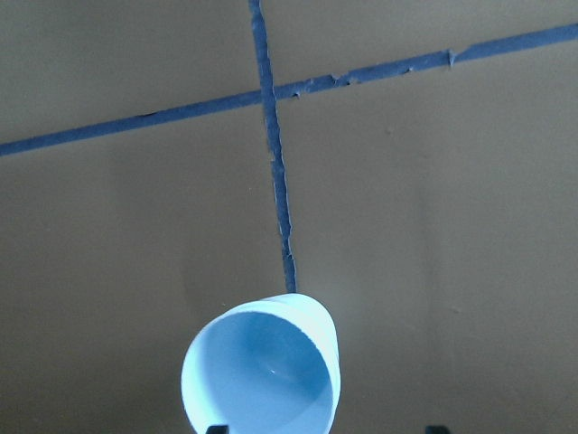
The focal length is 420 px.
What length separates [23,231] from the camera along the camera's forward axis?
0.37 meters

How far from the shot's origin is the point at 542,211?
277 mm

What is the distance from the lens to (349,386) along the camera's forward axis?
0.31 m

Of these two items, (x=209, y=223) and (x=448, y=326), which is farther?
(x=209, y=223)

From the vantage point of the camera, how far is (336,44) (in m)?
0.31

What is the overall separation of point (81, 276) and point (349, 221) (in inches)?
9.06

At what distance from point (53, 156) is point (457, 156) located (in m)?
0.33

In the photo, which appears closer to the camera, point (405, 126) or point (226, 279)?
point (405, 126)

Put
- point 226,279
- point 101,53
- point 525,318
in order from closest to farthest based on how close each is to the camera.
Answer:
point 525,318 → point 226,279 → point 101,53

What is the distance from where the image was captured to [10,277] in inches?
14.59

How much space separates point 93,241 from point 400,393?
0.890 feet

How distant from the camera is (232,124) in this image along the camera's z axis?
1.062 feet

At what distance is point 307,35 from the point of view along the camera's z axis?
1.018 feet

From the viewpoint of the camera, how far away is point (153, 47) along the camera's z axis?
338 millimetres

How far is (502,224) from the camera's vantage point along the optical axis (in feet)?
0.93

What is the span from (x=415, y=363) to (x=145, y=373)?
0.21 m

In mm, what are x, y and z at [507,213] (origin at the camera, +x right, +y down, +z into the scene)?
(146, -1, 282)

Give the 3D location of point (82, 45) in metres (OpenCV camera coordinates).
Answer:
(-0.175, -0.144, 0.352)

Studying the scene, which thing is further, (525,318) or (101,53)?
(101,53)

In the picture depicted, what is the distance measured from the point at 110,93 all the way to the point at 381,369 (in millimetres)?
305

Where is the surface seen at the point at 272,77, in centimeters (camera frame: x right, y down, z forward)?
(-1.4, -10.5, 31.6)

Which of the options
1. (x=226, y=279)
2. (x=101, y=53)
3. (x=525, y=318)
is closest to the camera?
(x=525, y=318)

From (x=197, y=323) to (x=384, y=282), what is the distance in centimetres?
15.0
